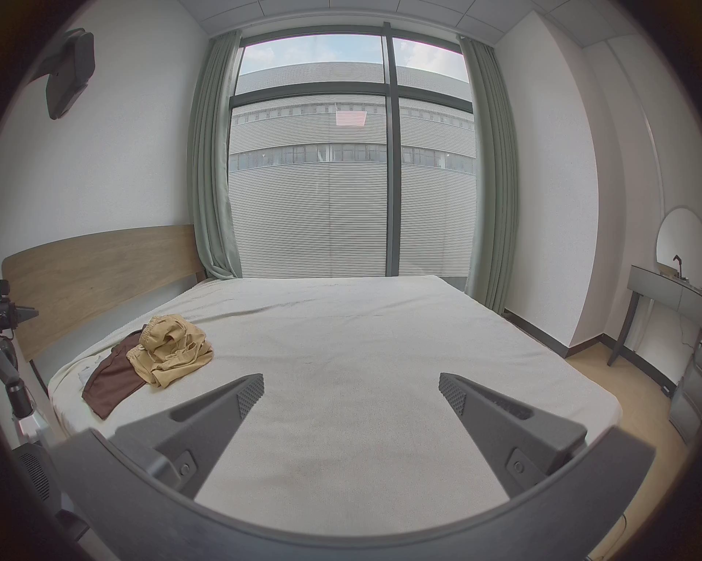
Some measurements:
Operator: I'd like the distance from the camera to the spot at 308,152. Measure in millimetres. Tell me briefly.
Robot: From where the picture was taken, the spot at 308,152 is about 1329 mm away.
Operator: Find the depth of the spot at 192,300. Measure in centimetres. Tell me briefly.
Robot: The spot at 192,300 is at a depth of 93.9 cm.
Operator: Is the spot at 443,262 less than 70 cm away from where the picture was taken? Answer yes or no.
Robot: No.
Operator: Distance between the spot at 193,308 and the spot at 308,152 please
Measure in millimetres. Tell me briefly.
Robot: Measured point to point, the spot at 193,308 and the spot at 308,152 are 1380 mm apart.
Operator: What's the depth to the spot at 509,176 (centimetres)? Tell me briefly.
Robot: The distance between the lens and the spot at 509,176 is 117.0 cm.
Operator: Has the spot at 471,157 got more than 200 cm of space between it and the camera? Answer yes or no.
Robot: No.
